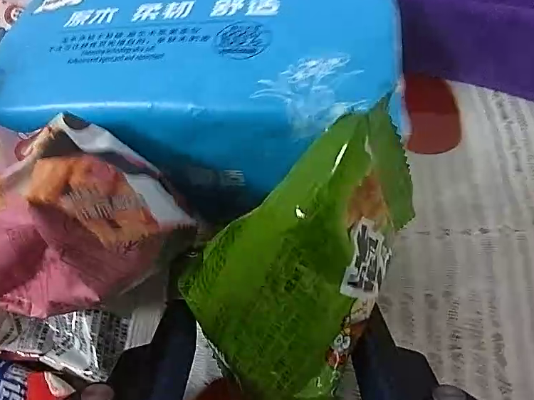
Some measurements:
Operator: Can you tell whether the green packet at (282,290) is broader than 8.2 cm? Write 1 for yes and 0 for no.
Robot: 0
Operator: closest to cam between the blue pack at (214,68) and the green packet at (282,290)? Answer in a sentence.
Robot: The green packet is nearer.
